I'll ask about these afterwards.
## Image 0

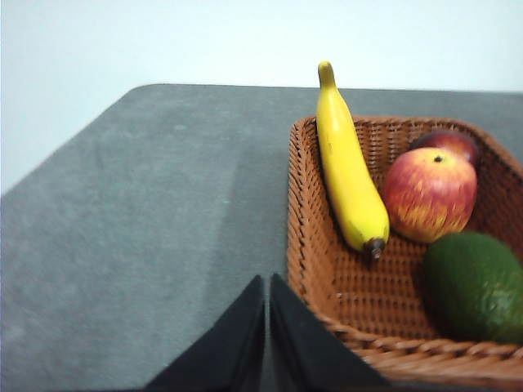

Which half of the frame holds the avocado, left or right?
Right
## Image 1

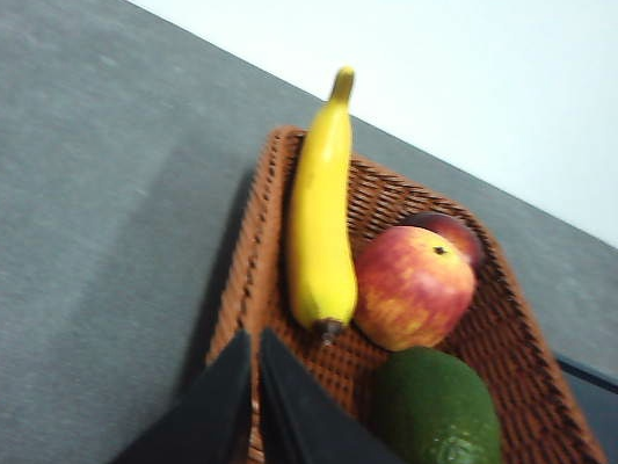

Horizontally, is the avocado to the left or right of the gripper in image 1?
Right
